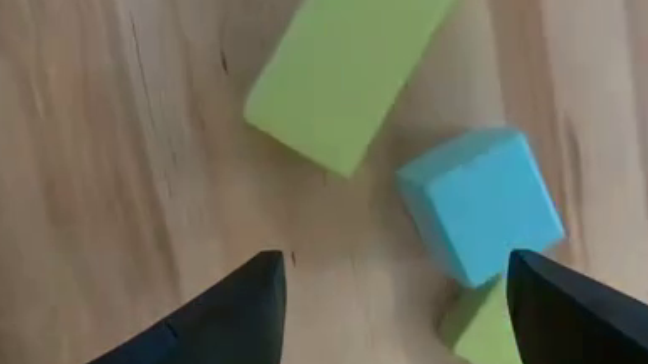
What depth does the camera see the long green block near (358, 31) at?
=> 4.7 in.
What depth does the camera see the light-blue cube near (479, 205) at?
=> 5.1 in.
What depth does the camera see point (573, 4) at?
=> 6.2 in.
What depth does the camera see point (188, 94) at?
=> 5.8 in.
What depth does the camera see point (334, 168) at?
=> 4.9 in.
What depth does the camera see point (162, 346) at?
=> 2.7 in.
